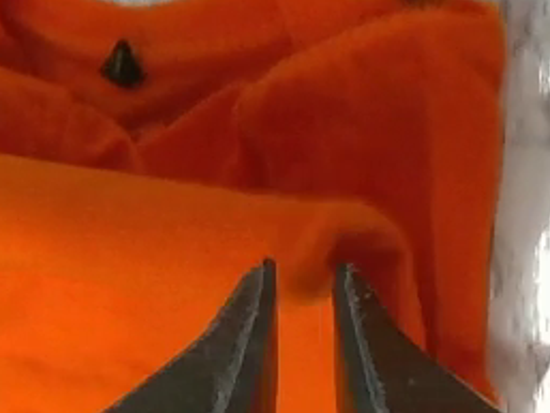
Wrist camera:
pixel (165,31)/pixel (512,73) farther from lens: pixel (165,31)
straight-line distance pixel (416,78) to pixel (371,343) (centimeters): 10.3
pixel (247,362) camera range (centimeters): 10.0
depth reading for pixel (416,78) (centimeters): 19.4
extra camera distance pixel (512,60) compared to pixel (371,343) (centimeters): 8.9
pixel (268,140) camera distance (centimeters): 22.1
pixel (247,362) ↔ pixel (165,31) distance (centimeters): 17.2
